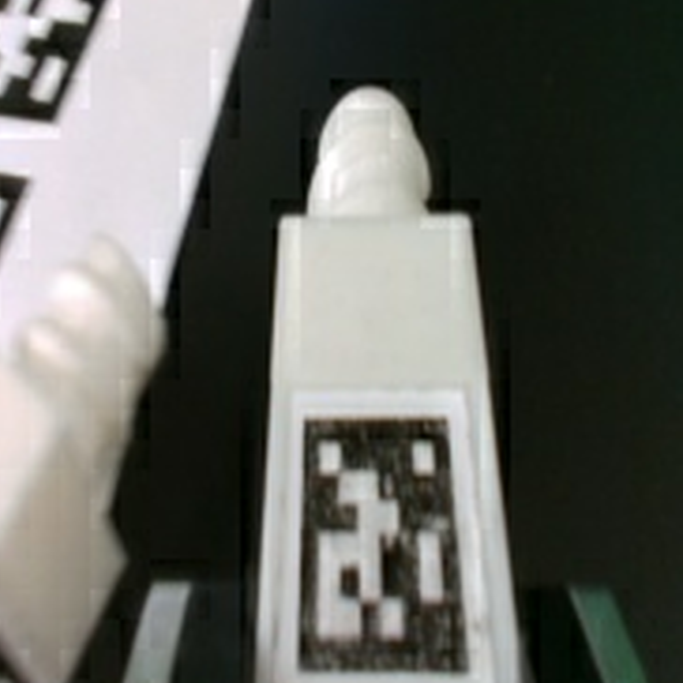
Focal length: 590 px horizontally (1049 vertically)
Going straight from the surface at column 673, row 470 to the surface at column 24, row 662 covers five inches.
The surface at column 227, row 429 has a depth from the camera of five inches.
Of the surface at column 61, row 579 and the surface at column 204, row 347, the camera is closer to the surface at column 61, row 579.
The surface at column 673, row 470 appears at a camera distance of five inches.
